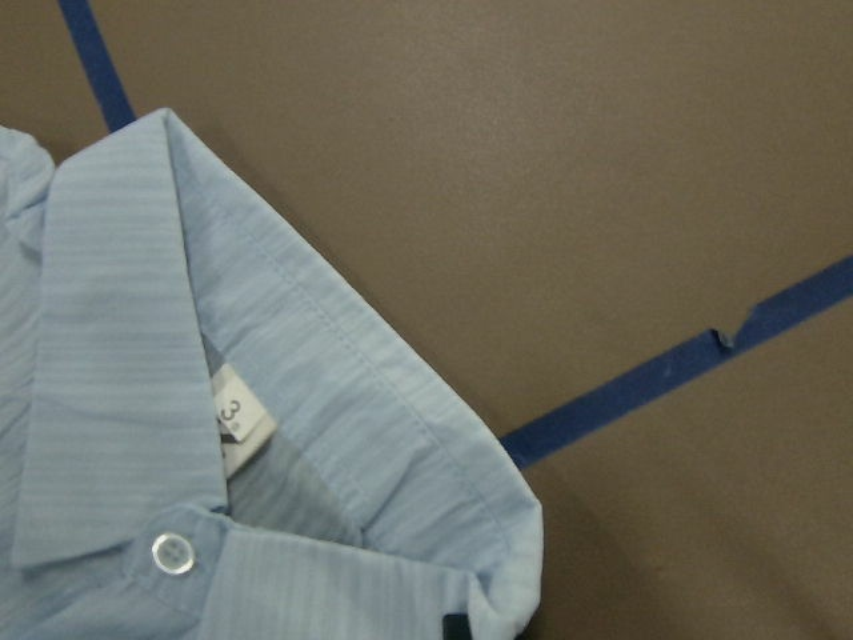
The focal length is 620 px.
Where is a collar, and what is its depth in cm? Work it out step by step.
Position in the image: (123, 436)
Endpoints: (79, 153), (121, 543)
Size in the image = √((121 - 79)² + (543 - 153)²) = 392 px
Real size ≈ 11.7 cm
Depth = focal length × real size / size in the image = 620 × 11.7 / 392 = 18.5 cm
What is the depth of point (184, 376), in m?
0.173
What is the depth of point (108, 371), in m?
0.175
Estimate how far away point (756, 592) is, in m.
0.152
